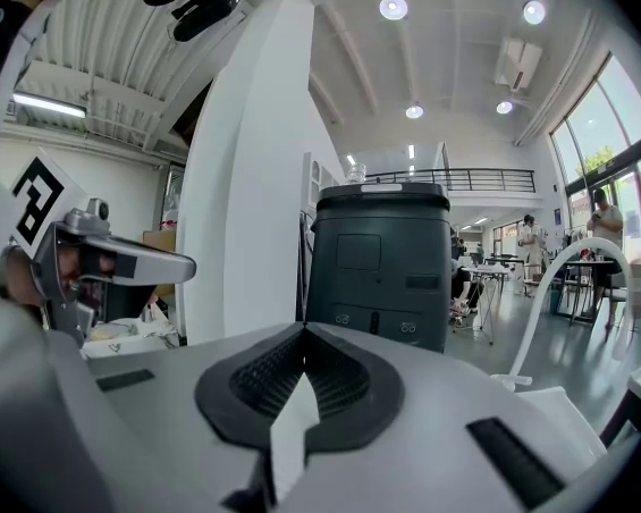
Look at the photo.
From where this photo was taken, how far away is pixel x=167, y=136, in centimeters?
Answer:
164.8 cm.
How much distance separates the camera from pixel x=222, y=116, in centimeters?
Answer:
29.8 cm.
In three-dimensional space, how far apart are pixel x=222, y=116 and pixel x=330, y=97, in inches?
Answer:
220.0 in.
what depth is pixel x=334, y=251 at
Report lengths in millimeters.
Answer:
626 mm.
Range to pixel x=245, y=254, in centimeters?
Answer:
32.3 cm.
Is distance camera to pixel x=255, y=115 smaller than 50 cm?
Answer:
Yep.
